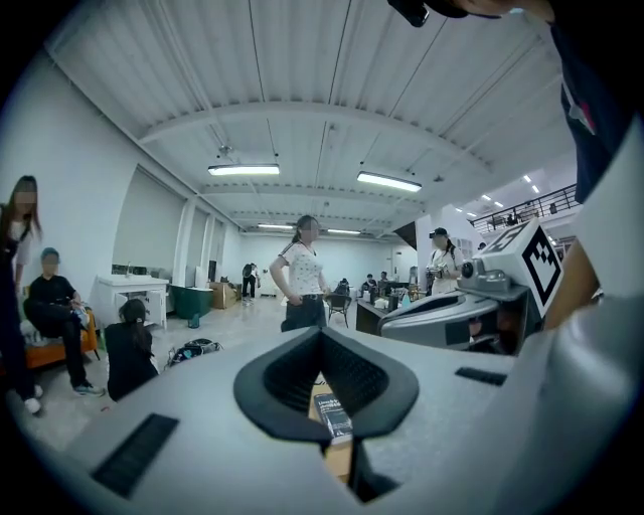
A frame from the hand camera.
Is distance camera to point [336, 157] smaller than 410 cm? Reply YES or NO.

YES.

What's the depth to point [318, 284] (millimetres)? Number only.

1235

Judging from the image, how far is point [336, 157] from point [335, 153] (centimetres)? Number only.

8.9

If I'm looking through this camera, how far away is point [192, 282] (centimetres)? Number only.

326.3

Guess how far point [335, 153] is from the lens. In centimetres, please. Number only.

206.8

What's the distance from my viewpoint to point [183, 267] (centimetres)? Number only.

267.7

